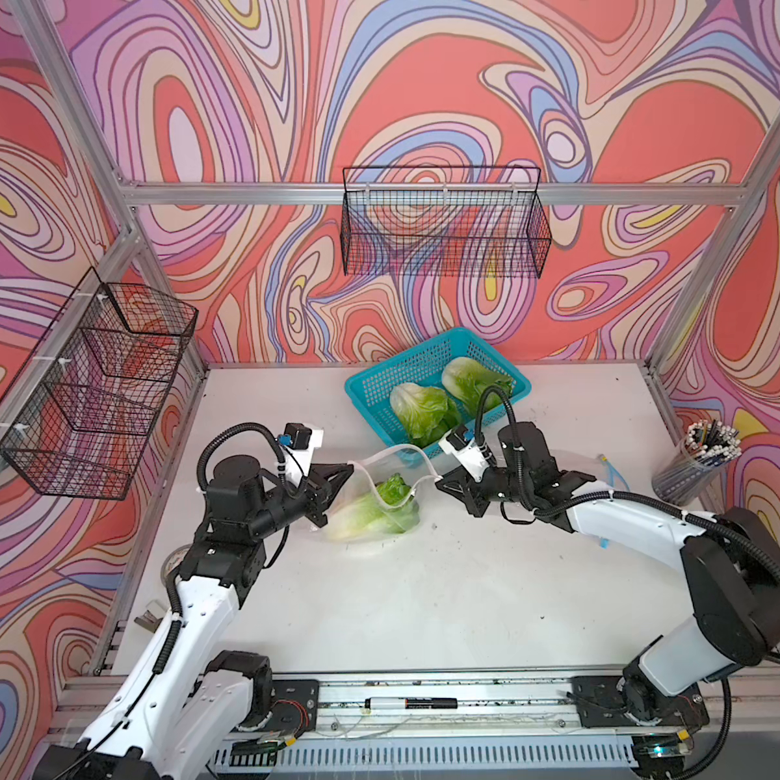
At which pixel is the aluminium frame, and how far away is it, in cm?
(136, 232), 93.7 cm
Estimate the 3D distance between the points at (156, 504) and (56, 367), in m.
0.423
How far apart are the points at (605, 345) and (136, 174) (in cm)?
111.3
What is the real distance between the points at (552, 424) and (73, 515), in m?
0.967
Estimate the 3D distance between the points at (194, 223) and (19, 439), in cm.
53.6
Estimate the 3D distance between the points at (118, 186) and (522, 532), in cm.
100.1
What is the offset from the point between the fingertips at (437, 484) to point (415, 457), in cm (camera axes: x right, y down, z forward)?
-4.0, -4.9, 0.7
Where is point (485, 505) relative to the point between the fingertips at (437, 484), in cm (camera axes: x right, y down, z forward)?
7.6, 2.4, -6.6
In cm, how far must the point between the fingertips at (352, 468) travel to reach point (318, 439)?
10.8
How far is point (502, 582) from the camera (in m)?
0.881
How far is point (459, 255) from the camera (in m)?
1.035
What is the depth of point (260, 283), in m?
1.086
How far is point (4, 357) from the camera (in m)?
0.659
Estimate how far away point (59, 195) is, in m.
0.773
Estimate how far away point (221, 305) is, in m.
1.122
